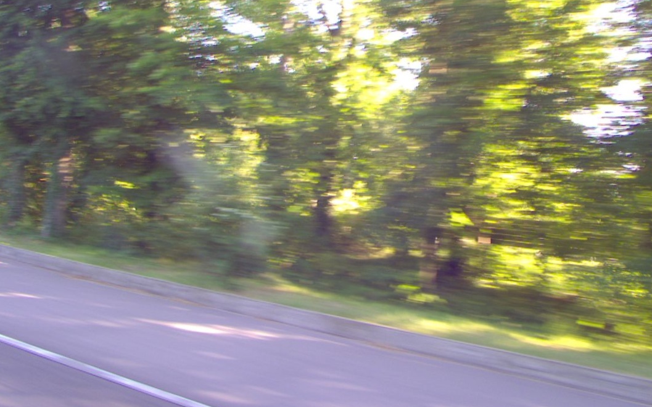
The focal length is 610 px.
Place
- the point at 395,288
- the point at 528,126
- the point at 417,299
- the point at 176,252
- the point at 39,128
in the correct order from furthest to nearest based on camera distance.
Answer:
the point at 39,128 > the point at 395,288 > the point at 176,252 > the point at 417,299 > the point at 528,126

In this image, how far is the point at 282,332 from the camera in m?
9.74

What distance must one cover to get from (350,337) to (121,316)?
3.61 meters

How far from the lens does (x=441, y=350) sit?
902 cm

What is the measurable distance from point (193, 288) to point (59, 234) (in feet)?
26.4

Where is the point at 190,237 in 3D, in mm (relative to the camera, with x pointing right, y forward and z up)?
(-3321, 14930, -826)

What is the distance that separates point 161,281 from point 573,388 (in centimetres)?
793

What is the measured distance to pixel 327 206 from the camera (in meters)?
25.4

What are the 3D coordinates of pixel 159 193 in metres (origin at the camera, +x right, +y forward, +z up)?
(-4.50, 16.48, 0.23)

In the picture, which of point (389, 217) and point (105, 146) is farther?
point (105, 146)

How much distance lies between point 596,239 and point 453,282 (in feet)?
13.0

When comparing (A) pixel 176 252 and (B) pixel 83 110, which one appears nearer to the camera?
(A) pixel 176 252

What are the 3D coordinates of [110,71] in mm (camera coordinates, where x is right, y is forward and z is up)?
(-5853, 16809, 3421)

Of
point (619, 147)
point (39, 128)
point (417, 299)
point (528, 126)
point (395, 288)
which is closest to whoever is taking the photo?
point (619, 147)

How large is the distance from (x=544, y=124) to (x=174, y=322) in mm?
6714

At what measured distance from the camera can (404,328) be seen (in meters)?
9.61

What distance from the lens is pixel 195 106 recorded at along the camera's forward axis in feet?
46.0

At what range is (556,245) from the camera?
17092 millimetres

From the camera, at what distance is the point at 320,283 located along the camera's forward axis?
1598cm

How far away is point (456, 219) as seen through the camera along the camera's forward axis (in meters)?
19.4

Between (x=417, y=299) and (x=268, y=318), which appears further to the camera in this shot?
(x=417, y=299)

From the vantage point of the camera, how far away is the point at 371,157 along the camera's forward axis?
24.6 meters

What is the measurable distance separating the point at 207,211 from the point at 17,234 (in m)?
9.05
